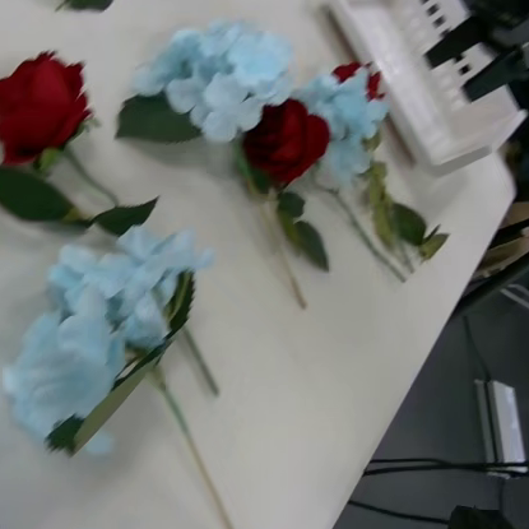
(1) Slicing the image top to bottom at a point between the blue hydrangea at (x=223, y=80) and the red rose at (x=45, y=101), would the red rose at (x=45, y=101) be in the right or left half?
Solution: left
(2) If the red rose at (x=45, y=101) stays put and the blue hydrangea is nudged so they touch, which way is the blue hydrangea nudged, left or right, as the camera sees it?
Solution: left
